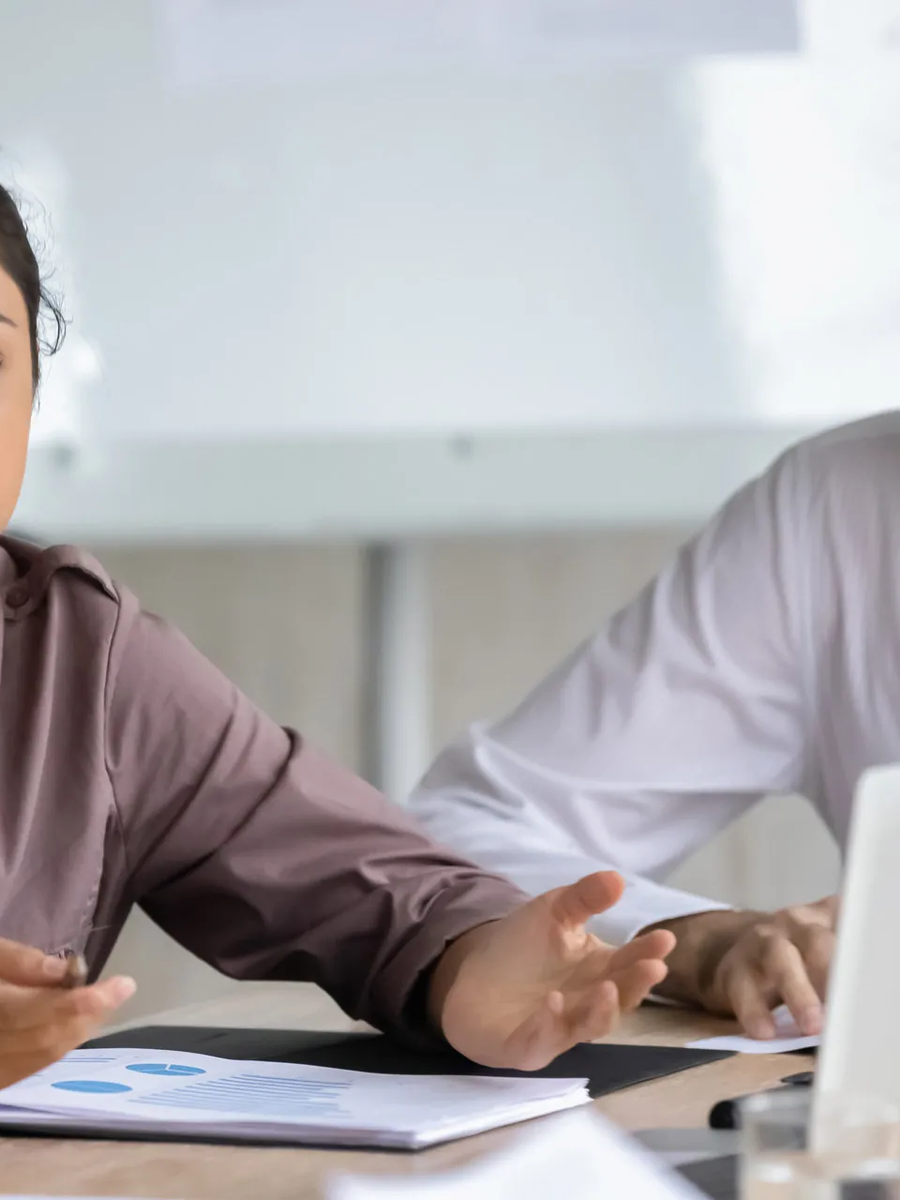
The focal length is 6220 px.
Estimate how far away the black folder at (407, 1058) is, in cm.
260.7
